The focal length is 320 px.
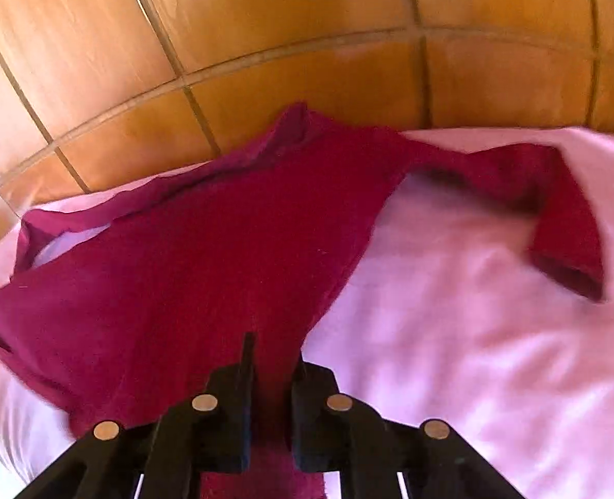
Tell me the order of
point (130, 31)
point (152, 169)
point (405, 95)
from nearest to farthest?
point (130, 31) < point (405, 95) < point (152, 169)

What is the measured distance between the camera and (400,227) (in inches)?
13.12

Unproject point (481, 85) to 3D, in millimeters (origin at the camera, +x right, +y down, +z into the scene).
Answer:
(310, -282, 438)

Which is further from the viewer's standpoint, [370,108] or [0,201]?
[0,201]

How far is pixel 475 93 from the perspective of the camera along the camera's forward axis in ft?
1.491

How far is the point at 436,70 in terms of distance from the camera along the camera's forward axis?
43.1 centimetres

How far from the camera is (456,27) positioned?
356 millimetres

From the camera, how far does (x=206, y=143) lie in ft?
1.875

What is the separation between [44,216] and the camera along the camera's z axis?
475mm

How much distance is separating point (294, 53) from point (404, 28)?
17.6 centimetres

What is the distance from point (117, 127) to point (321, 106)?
397mm

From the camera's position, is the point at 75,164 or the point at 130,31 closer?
the point at 130,31

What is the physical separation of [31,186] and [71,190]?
0.497ft

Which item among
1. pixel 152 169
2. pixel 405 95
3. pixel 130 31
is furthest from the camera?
pixel 152 169

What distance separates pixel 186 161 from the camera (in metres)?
0.604

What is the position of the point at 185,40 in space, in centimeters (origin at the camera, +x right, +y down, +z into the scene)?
(-17.5, -33.1, 39.3)

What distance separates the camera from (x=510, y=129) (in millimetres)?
475

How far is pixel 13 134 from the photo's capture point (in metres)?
0.474

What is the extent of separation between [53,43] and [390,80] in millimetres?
590

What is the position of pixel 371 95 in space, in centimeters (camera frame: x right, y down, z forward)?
(11.5, -25.9, 48.8)

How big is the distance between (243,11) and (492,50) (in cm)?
39.0

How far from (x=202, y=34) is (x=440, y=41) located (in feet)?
1.191
